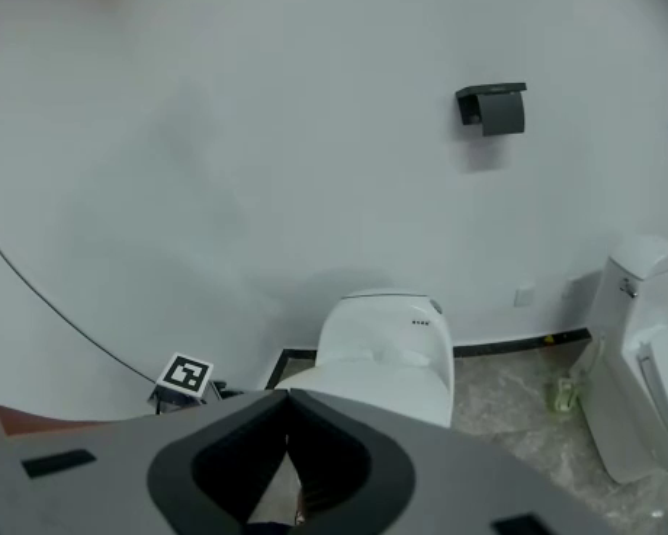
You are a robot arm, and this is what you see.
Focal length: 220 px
the surface at (x=459, y=239) compared to the surface at (x=302, y=282), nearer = surface at (x=459, y=239)
the toilet at (x=387, y=346) camera depth (cm) = 66
the surface at (x=201, y=330) ↔ the toilet at (x=387, y=346) distance (cm) = 70
distance from the surface at (x=400, y=249) to the surface at (x=459, y=239) (cm) = 21
Euclidean distance the surface at (x=174, y=306) to the surface at (x=302, y=282) (cm) = 54
distance from the surface at (x=218, y=322) to the surface at (x=440, y=343) (cm) = 84
the surface at (x=400, y=249) distance from lens (cm) = 82
the surface at (x=218, y=322) distance from viewpoint (cm) = 85
